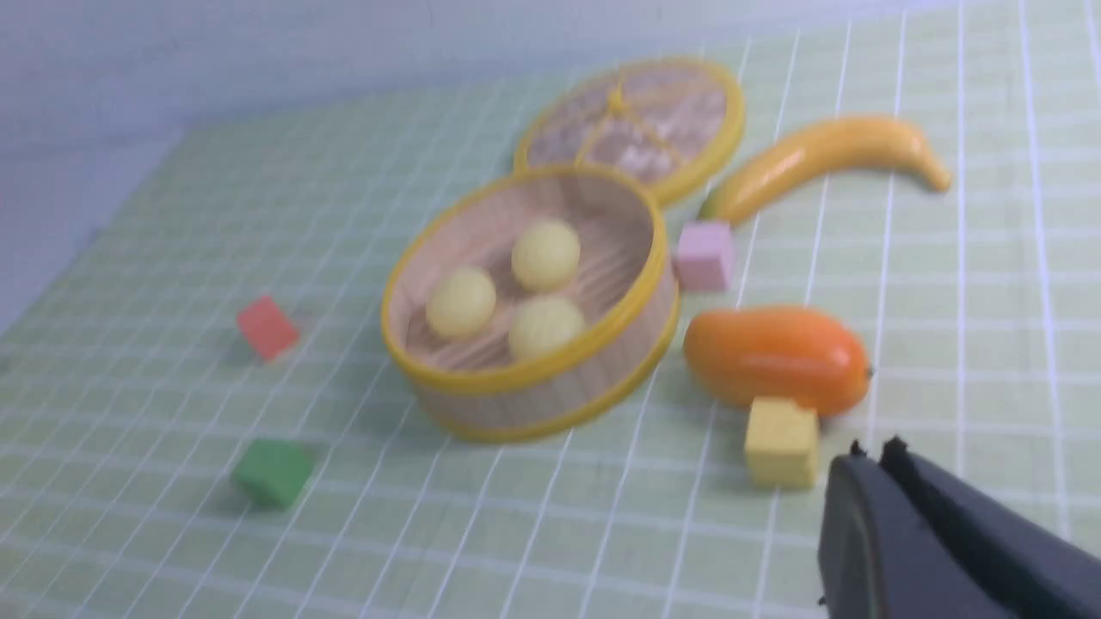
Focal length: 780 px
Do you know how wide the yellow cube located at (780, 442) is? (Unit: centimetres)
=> Just about 3.8 centimetres.
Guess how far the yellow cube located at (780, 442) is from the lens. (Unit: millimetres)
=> Around 418 millimetres.
